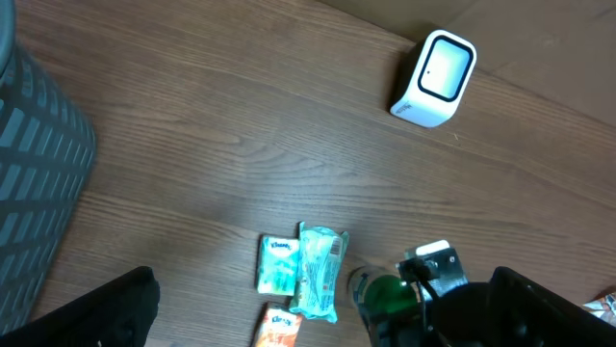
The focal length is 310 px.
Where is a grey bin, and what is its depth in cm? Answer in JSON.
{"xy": [48, 140], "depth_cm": 26.4}
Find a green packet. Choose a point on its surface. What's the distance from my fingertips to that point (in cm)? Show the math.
Where the fingertips would meet: pixel (306, 285), depth ≈ 9.5 cm
Green packet: pixel (279, 256), depth ≈ 41.8 cm
Ahead = object depth − fingertip depth = 41.8 − 9.5 = 32.3 cm
Right of the fingertips ≈ -3.9 cm
Down from the fingertips ≈ 7.6 cm
Straight-line distance = √(ahead² + right² + down²) = √(32.3² + (-3.9)² + 7.6²) = 33.4 cm
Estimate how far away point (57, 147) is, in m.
0.283
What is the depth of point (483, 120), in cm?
56.6
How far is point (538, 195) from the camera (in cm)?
58.3
